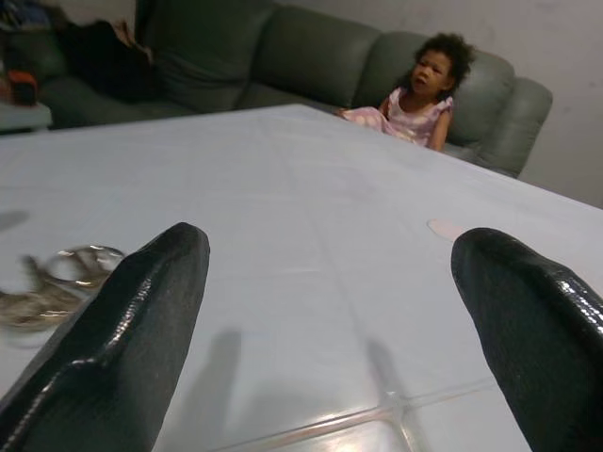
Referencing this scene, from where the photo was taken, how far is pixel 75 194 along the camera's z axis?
0.295m

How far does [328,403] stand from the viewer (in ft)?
0.607

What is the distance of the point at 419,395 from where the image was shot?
20.2 cm

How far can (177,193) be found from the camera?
1.108 feet

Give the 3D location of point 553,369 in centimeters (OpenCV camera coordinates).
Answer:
(4.3, 2.5, 6.5)

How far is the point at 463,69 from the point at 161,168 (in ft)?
3.921

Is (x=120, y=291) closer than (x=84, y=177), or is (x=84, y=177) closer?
(x=120, y=291)

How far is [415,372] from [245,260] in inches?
5.23

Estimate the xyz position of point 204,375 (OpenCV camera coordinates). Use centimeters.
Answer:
(-4.6, 7.2, 18.2)

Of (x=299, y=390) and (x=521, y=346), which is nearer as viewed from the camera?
(x=521, y=346)

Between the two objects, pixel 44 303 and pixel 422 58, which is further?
pixel 422 58

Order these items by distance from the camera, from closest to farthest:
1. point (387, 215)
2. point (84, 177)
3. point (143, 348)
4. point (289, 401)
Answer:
point (143, 348)
point (289, 401)
point (84, 177)
point (387, 215)

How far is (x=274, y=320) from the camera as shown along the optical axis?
8.92 inches

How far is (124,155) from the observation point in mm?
380

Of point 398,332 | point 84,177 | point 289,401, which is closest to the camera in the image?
point 289,401

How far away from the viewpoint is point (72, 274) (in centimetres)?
21.6

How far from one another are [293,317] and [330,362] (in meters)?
0.037

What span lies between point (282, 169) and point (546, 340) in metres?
0.404

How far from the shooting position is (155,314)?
6.7 centimetres

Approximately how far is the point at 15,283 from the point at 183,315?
0.174 meters

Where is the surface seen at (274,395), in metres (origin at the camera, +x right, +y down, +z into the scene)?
(-0.013, 0.082, 0.182)

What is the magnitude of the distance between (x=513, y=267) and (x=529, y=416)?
0.028 m

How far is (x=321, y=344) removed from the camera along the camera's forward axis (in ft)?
0.718
